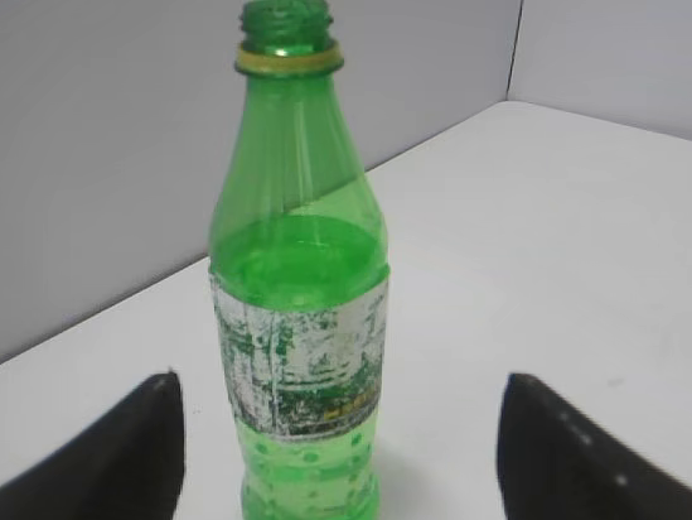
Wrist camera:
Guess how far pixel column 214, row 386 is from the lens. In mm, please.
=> 371 millimetres
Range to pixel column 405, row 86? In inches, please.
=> 25.1 inches
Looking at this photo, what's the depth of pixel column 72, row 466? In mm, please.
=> 83 millimetres
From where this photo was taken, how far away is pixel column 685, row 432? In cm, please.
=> 35.7 centimetres
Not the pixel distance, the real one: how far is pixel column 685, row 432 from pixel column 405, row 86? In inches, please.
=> 16.3 inches
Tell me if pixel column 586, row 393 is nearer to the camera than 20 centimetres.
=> no
